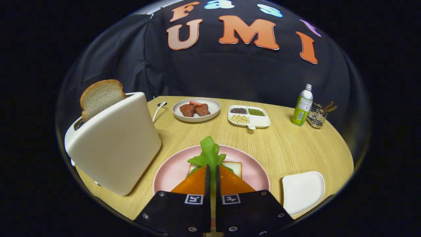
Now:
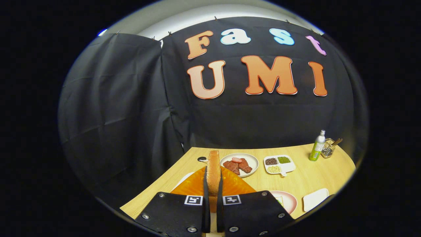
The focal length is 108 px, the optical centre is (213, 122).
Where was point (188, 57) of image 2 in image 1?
[170, 20]
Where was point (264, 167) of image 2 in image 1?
[227, 114]
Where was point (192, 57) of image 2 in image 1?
[173, 20]
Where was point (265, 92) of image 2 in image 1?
[241, 42]
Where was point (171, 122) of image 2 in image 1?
[144, 74]
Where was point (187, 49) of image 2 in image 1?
[171, 16]
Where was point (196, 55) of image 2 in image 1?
[177, 18]
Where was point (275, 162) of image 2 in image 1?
[243, 112]
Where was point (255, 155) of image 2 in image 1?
[220, 102]
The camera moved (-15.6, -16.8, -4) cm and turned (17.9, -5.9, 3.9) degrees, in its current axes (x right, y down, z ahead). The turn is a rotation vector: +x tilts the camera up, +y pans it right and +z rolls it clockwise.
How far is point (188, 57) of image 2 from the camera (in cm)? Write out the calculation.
In image 1: (170, 20)
Lens distortion: too large to triangulate
Depth by eye ≈ 76.3 cm
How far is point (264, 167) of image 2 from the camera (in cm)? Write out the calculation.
In image 1: (227, 114)
Lens distortion: too large to triangulate
Depth by eye ≈ 47.5 cm
